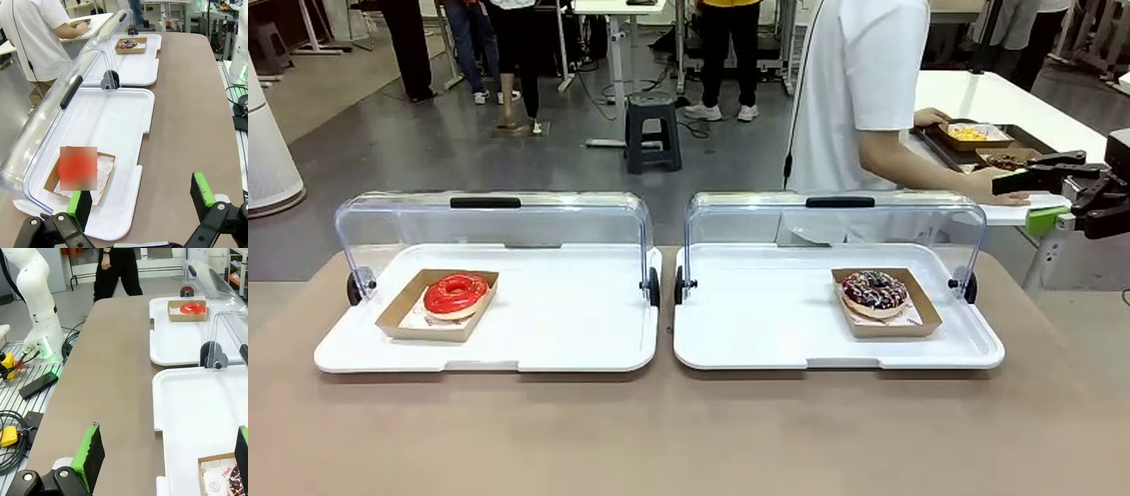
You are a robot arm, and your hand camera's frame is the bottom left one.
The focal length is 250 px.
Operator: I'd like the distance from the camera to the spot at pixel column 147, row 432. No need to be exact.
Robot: around 481 mm
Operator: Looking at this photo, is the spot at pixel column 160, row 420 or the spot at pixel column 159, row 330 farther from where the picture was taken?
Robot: the spot at pixel column 159, row 330
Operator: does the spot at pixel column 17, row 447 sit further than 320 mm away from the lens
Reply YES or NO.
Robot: YES
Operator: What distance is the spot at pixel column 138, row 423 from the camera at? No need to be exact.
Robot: around 502 mm
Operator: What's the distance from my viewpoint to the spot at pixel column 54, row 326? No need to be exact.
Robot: around 982 mm
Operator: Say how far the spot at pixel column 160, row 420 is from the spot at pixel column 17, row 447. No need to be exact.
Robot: around 435 mm
